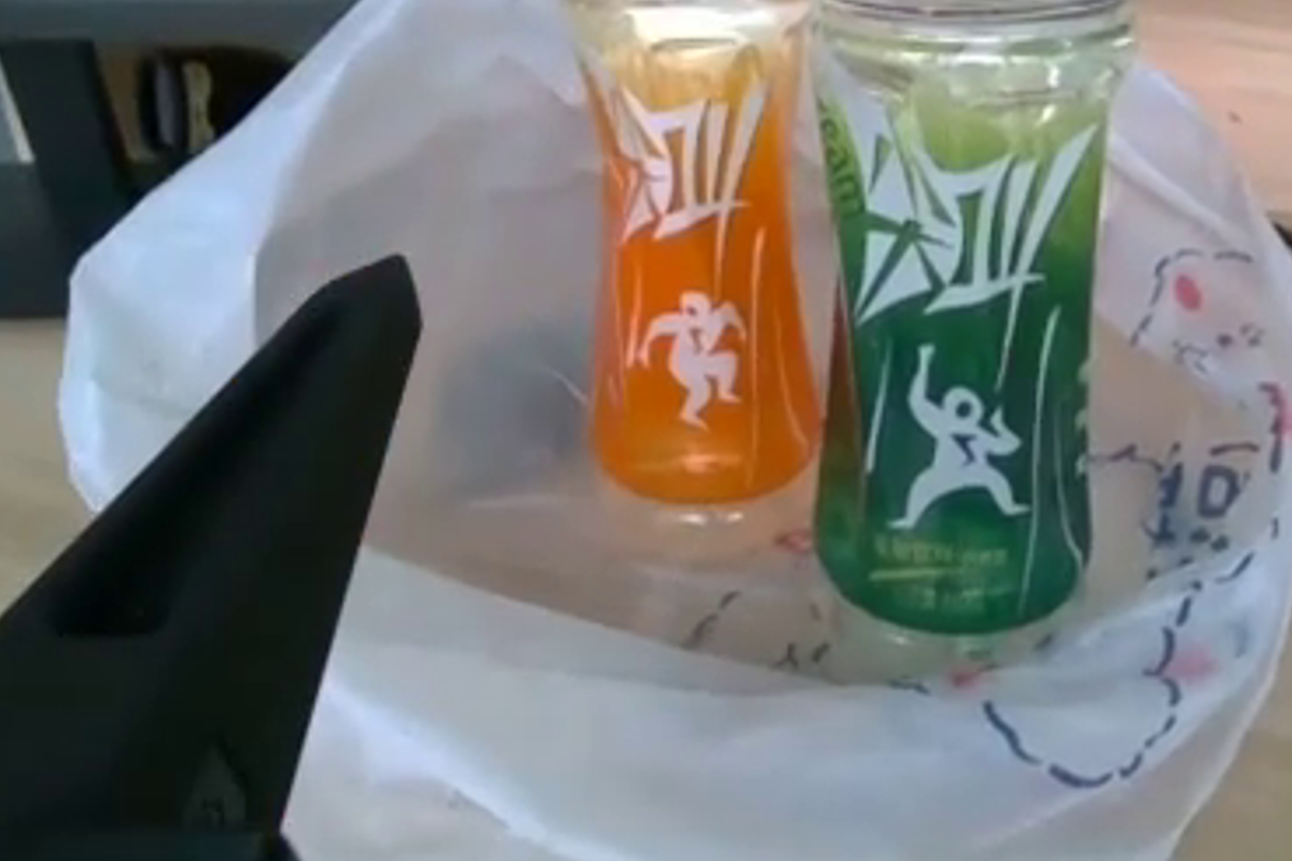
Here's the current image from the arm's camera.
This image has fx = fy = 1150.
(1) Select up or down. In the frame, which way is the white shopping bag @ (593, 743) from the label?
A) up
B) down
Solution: B
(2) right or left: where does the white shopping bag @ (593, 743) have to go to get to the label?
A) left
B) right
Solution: B
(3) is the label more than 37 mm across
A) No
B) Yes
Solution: B
